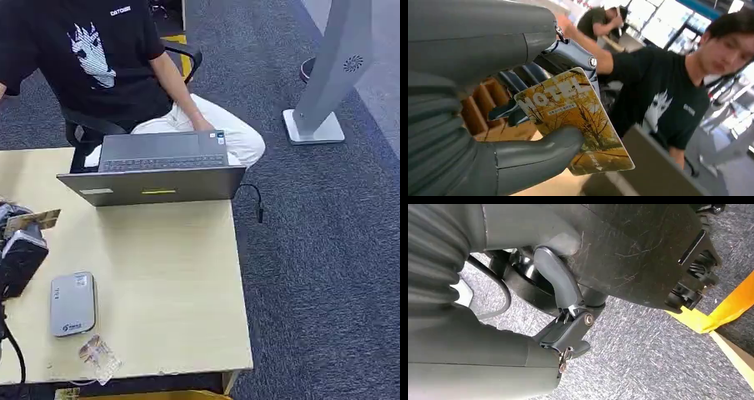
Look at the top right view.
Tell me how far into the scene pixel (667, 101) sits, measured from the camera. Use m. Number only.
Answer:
0.610
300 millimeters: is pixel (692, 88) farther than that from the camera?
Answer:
Yep
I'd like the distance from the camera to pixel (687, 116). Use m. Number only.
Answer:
0.613
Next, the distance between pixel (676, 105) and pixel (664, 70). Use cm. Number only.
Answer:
12.7
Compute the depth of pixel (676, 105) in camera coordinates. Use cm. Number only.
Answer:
60.8
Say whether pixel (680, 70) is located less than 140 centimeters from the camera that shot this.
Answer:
Yep
